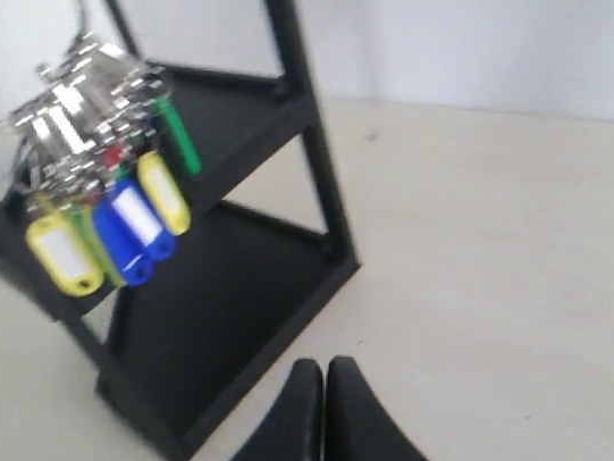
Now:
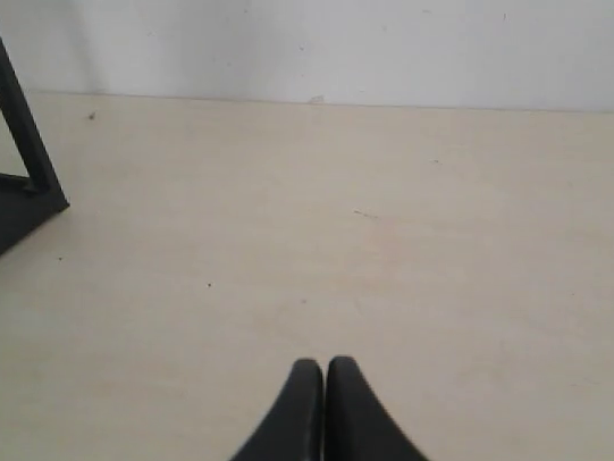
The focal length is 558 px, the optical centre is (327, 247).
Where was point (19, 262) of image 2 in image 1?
[320, 336]
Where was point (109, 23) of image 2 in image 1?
[397, 34]
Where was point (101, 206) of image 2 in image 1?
[393, 269]
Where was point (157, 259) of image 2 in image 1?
[460, 362]
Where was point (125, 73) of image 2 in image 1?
[407, 84]
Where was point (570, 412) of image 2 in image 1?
out of view
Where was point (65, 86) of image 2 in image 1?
[343, 95]
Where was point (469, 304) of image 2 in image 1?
out of view
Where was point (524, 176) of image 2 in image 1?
out of view
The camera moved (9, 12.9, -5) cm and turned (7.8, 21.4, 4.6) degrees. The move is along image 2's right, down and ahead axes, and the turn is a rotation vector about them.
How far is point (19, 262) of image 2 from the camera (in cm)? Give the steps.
In image 1: (320, 336)
Lens distortion: small
Corrected for the turn = (320, 336) rotated by (-7.8, -21.4, -4.6) degrees = (108, 437)
Parallax in y = 437 - 262 = 175 px
Pixels from centre = 437 - 247 = 190 px
Depth = (focal length × move down - pixels from centre × move ahead) / parallax = (558 × 12.9 - 190 × (-5)) / 175 = (7198.2 - (-950)) / 175 = 8148.2 / 175 = 46.6 cm
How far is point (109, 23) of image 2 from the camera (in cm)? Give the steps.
In image 1: (397, 34)
Lens distortion: small
Corrected for the turn = (397, 34) rotated by (-7.8, -21.4, -4.6) degrees = (172, 117)
Parallax in y = 117 - 23 = 94 px
Pixels from centre = 117 - 247 = -130 px
Depth = (focal length × move down - pixels from centre × move ahead) / parallax = (558 × 12.9 - (-130) × (-5)) / 94 = (7198.2 - 650) / 94 = 6548.2 / 94 = 69.7 cm
